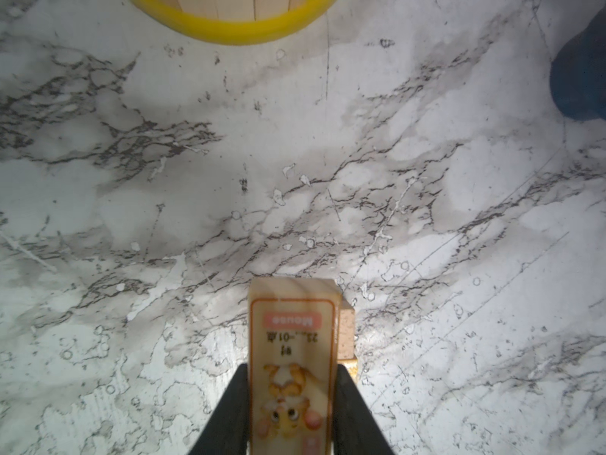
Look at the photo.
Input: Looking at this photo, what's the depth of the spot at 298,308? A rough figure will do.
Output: 3 inches.
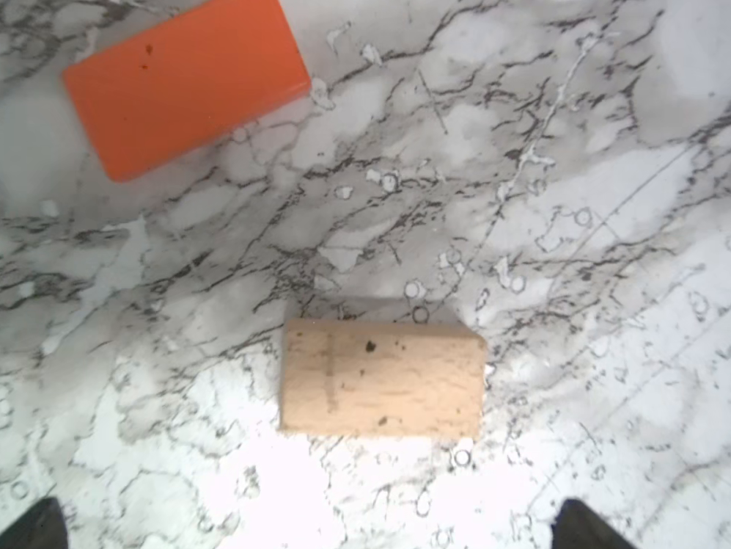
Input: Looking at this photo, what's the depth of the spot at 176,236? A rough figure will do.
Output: 6 inches.
